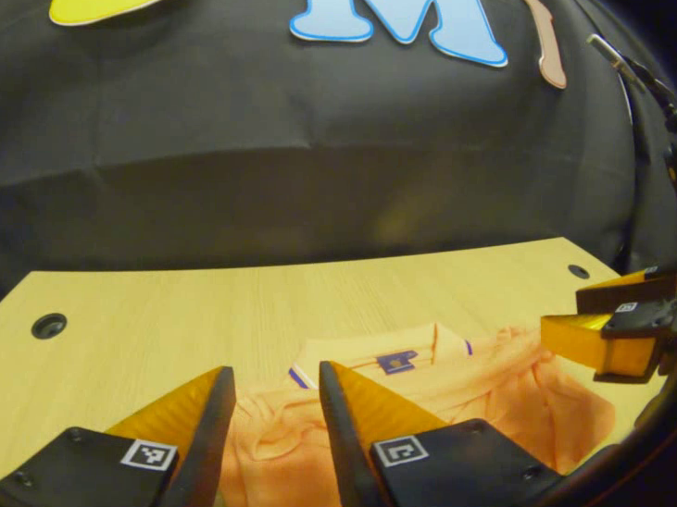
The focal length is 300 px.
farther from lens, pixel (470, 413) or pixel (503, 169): pixel (503, 169)
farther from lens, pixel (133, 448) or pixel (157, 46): pixel (157, 46)
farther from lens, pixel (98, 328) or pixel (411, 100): pixel (411, 100)
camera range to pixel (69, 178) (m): 0.310
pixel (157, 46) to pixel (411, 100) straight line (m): 0.396
